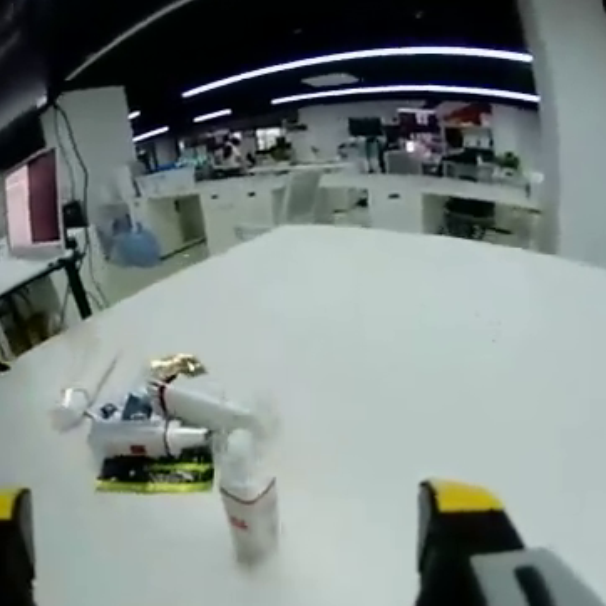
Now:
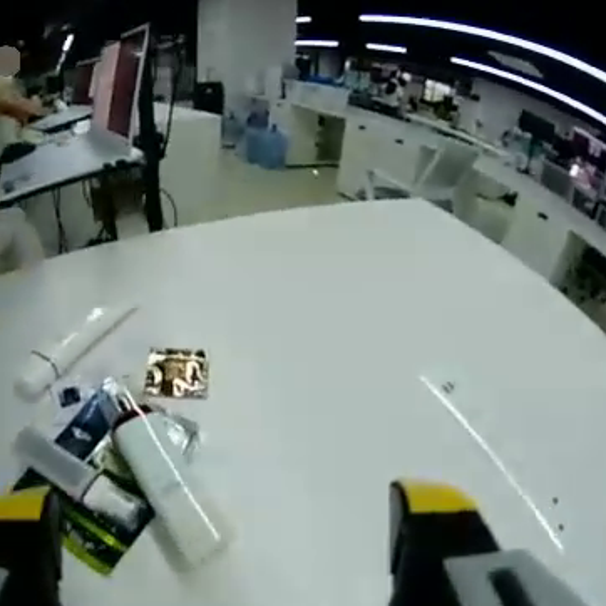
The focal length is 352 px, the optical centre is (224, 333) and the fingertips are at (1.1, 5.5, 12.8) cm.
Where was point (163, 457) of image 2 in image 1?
[213, 403]
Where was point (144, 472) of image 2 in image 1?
[202, 419]
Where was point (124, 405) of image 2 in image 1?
[159, 384]
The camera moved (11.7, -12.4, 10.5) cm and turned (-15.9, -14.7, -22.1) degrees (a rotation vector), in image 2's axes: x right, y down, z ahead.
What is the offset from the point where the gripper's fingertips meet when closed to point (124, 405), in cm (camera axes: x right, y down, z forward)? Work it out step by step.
Match in image 1: (159, 384)
Lens distortion: small
Without the rotation = (159, 384) rotated by (15.9, 14.7, 22.1) degrees = (253, 277)
Disparity in x = 253 - 124 = 129 px
Pixels from centre = 253 - 224 = 29 px
Depth = (focal length × move right - pixels from centre × move ahead) / disparity = (352 × 11.7 - 29 × 10.5) / 129 = (4118.4 - 304.5) / 129 = 3813.9 / 129 = 29.6 cm
Right of the camera ≈ -8.7 cm
Down from the camera ≈ 6.4 cm
Offset = (right, down, depth) - fingertips = (-8.7, 6.4, 29.6) - (1.1, 5.5, 12.8) = (-9.8, 0.9, 16.8) cm
If I closed now, would that point be between the fingertips? no
